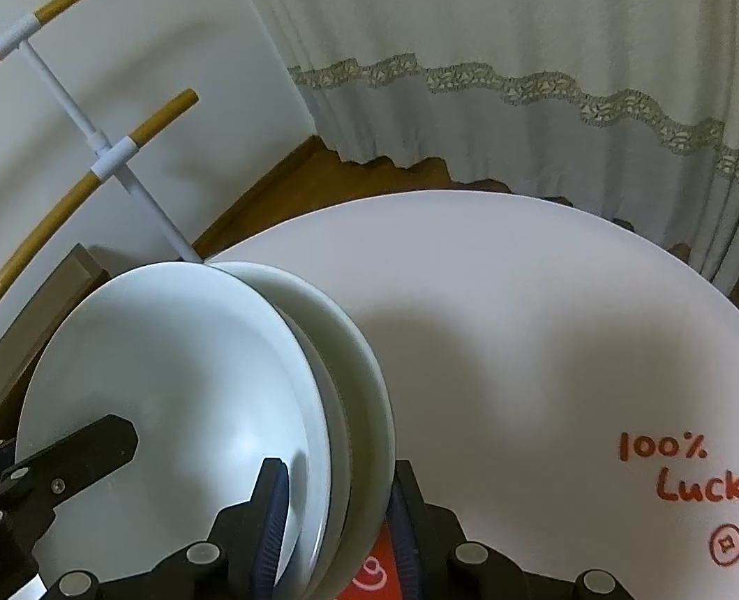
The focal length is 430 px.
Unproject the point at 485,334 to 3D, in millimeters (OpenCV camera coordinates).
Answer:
(66, 18, 237)

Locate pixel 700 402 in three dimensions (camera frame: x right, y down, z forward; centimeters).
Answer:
(17.6, 4.5, 17.2)

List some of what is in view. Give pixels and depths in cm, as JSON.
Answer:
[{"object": "table", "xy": [550, 335], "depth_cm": 22.3}]

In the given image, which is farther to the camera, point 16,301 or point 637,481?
point 16,301

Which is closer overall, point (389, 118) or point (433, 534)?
point (433, 534)

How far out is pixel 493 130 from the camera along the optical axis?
3.683 ft

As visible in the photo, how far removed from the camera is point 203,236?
1.59 meters

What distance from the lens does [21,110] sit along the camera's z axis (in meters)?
0.91

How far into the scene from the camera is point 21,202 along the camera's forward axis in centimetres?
100.5

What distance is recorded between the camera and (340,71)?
1278mm

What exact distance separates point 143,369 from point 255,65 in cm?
167.5

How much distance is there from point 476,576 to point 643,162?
1.09m

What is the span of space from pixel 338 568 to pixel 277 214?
1.60m

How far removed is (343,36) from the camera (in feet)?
3.79

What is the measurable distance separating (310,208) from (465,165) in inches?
23.24

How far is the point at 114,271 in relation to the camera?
4.434 feet

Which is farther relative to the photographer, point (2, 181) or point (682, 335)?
point (2, 181)

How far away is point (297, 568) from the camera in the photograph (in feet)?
0.27
